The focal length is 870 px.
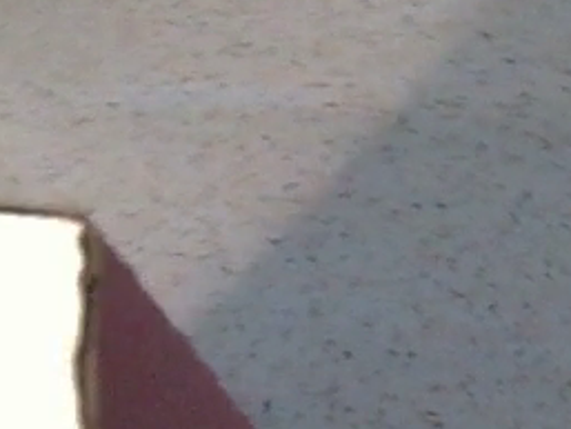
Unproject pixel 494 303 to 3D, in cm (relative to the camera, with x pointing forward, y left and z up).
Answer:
(25.8, -6.2, -2.7)

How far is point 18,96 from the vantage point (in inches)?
17.61

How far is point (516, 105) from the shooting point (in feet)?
1.00

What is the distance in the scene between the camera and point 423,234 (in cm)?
28.5

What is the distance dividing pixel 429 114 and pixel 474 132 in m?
0.02

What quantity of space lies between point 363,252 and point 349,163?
0.04 metres

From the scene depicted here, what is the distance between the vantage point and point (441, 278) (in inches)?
10.65

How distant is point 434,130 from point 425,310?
7.6cm

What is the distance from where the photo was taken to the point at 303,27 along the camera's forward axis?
38.6cm

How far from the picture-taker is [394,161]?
312 mm

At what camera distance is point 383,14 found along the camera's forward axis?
36.8 cm

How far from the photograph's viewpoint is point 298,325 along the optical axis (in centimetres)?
28.1

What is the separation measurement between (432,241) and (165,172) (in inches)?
4.96

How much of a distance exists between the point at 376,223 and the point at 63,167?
16.3 centimetres

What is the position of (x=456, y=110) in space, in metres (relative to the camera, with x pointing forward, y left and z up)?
(0.316, -0.060, 0.036)

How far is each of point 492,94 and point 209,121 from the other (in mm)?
118

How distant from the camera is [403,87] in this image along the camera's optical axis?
33.5cm

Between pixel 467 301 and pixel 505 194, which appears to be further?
pixel 505 194

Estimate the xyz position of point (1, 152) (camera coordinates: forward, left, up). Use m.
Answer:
(0.421, 0.136, 0.029)
